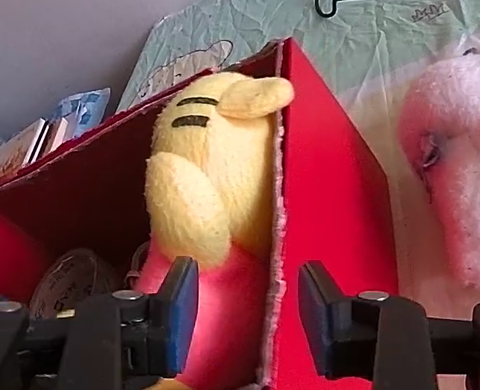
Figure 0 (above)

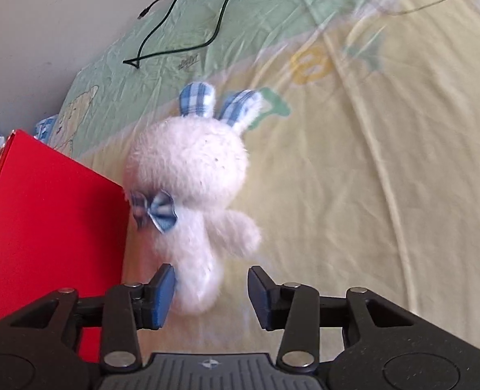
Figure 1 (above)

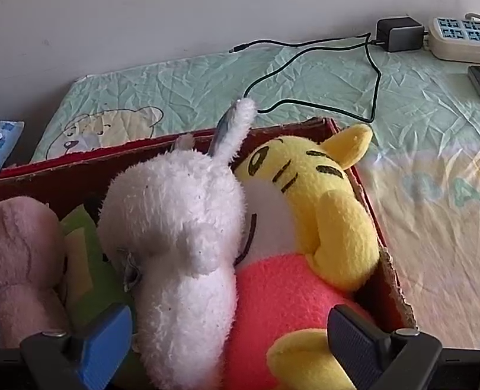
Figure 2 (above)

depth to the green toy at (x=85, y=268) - 24 centimeters
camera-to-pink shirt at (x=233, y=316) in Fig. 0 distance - 21 centimeters
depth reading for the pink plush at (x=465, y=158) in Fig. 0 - 26 centimeters
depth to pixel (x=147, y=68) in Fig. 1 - 39 centimeters
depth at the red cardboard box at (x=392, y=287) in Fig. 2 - 19 centimeters
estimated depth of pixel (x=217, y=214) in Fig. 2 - 21 centimeters
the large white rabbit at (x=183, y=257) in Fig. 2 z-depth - 17 centimeters
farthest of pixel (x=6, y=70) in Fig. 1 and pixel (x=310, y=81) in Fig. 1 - pixel (x=6, y=70) in Fig. 1
